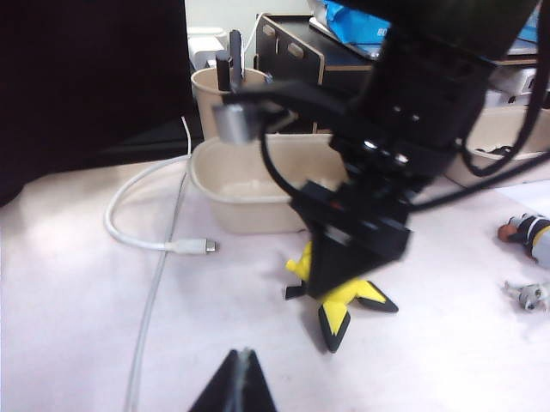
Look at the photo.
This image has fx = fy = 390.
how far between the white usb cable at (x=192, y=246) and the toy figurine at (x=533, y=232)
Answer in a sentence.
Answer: Taking depth into account, the white usb cable at (x=192, y=246) and the toy figurine at (x=533, y=232) are 0.274 m apart.
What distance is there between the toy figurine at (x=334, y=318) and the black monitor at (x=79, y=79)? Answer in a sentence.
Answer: The real-world distance between the toy figurine at (x=334, y=318) and the black monitor at (x=79, y=79) is approximately 0.250 m.
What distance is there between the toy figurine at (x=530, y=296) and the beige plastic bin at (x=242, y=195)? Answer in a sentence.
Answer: distance from the toy figurine at (x=530, y=296) to the beige plastic bin at (x=242, y=195) is roughly 0.244 m
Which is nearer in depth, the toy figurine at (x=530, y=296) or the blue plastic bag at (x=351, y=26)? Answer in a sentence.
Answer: When the toy figurine at (x=530, y=296) and the blue plastic bag at (x=351, y=26) are compared by distance to the camera, the closer is the toy figurine.
